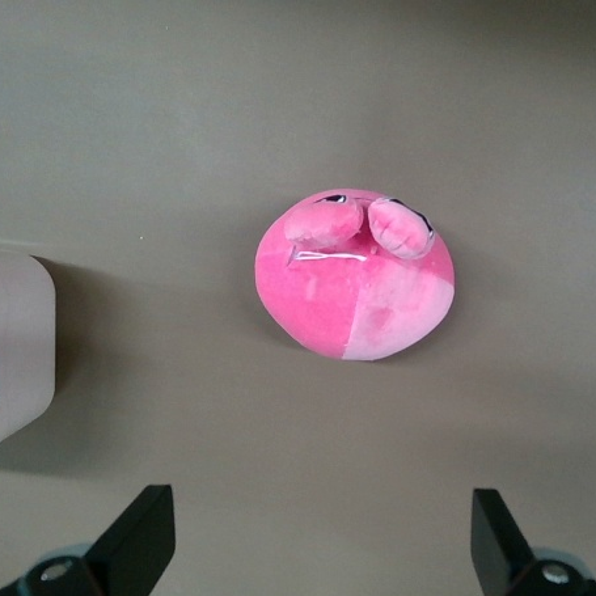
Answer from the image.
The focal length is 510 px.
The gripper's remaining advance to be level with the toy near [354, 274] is 0.260 m.
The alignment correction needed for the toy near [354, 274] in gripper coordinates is 0.007 m right and 0.064 m up.
